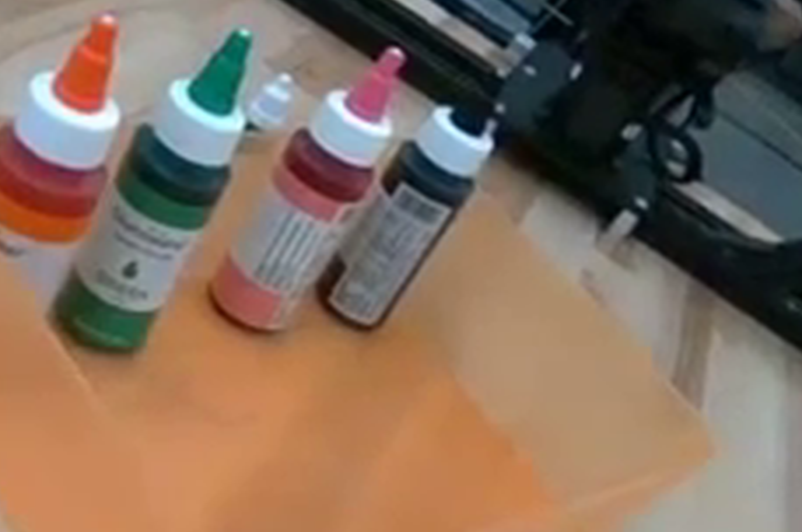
End to end, the pink-topped bottle at pixel <323, 173> spans about 5 inches.
The camera sees the pink-topped bottle at pixel <323, 173> at a depth of 16 inches.
